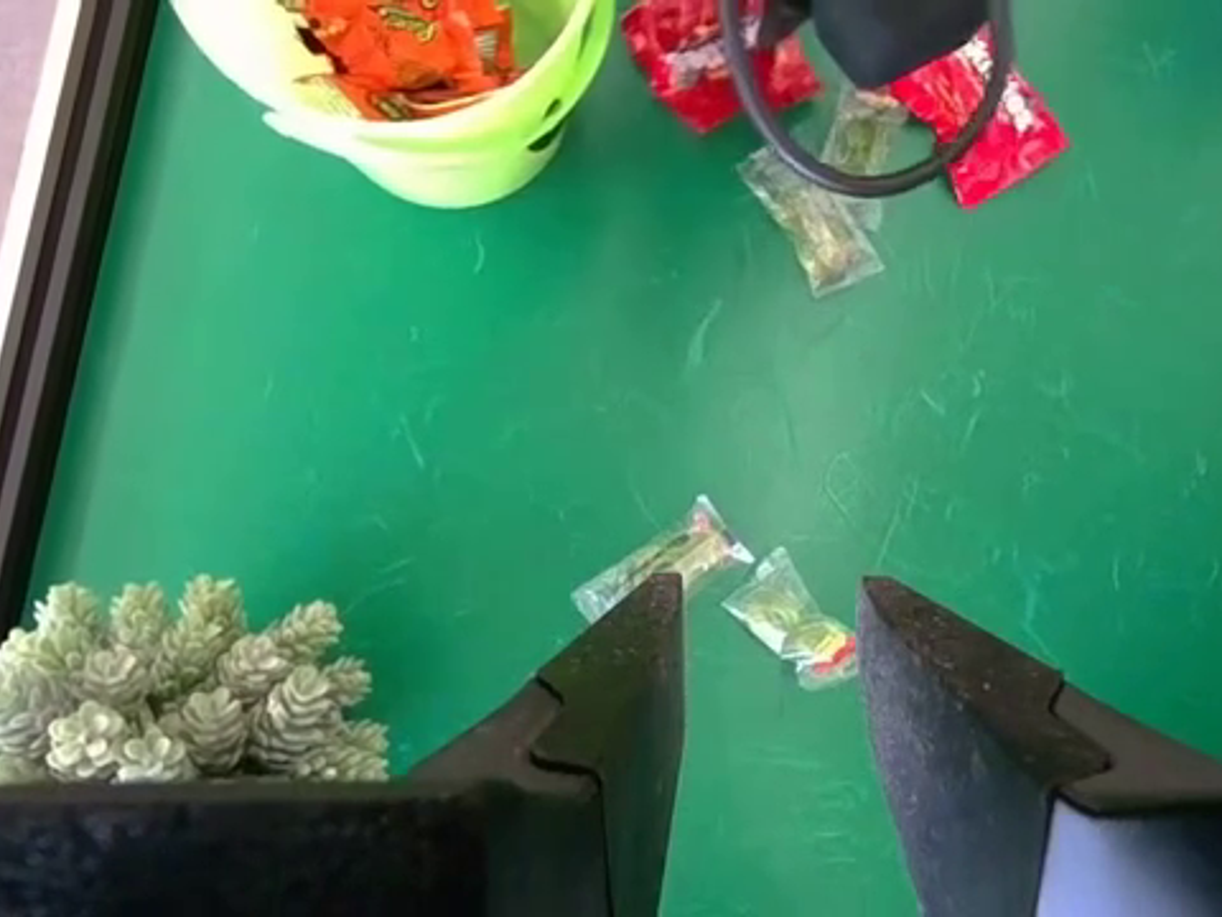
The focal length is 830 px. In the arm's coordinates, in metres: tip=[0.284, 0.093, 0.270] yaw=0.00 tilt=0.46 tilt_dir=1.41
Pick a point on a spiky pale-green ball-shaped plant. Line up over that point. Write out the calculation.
Spiky pale-green ball-shaped plant: pixel (128, 696)
Going straight down, the gripper lands at: (678, 570)
Error right in the picture ≈ -0.176 m
Error up in the picture ≈ -0.036 m
Picture right, in the arm's axes = (cos(yaw), sin(yaw)) = (cos(0.00), sin(0.00)) = (1.000, 0.000)
Picture up, in the arm's axes = (-sin(yaw), cos(yaw)) = (0.000, 1.000)
Move = error right × picture right + error up × picture up = -0.176 × (1.000, 0.000) + (-0.036) × (0.000, 1.000) = (-0.176, -0.036) m
Goal = tip + move = (0.284, 0.093) + (-0.176, -0.036) = (0.108, 0.057) m
Length of the move = √((-0.176)² + (-0.036)²) = 0.180 m
Lined up already (within 0.02 m)? 0.180 ≥ 0.02, so no
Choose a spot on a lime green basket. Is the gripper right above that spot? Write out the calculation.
Lime green basket: pixel (451, 161)
Going straight down, the gripper lands at: (678, 570)
Error right in the picture ≈ -0.088 m
Error up in the picture ≈ 0.151 m
Picture right, in the arm's axes = (cos(yaw), sin(yaw)) = (cos(0.00), sin(0.00)) = (1.000, 0.000)
Picture up, in the arm's axes = (-sin(yaw), cos(yaw)) = (0.000, 1.000)
Move = error right × picture right + error up × picture up = -0.088 × (1.000, 0.000) + 0.151 × (0.000, 1.000) = (-0.088, 0.151) m
Goal = tip + move = (0.284, 0.093) + (-0.088, 0.151) = (0.196, 0.244) m
Length of the move = √((-0.088)² + 0.151²) = 0.175 m
Lined up (within 0.02 m)? 0.175 ≥ 0.02, so no
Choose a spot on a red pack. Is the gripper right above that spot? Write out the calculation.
Red pack: pixel (938, 90)
Going straight down, the gripper lands at: (678, 570)
Error right in the picture ≈ 0.126 m
Error up in the picture ≈ 0.232 m
Picture right, in the arm's axes = (cos(yaw), sin(yaw)) = (cos(0.00), sin(0.00)) = (1.000, 0.000)
Picture up, in the arm's axes = (-sin(yaw), cos(yaw)) = (0.000, 1.000)
Move = error right × picture right + error up × picture up = 0.126 × (1.000, 0.000) + 0.232 × (0.000, 1.000) = (0.126, 0.232) m
Goal = tip + move = (0.284, 0.093) + (0.126, 0.232) = (0.410, 0.325) m
Length of the move = √(0.126² + 0.232²) = 0.264 m
Lined up (within 0.02 m)? 0.264 ≥ 0.02, so no
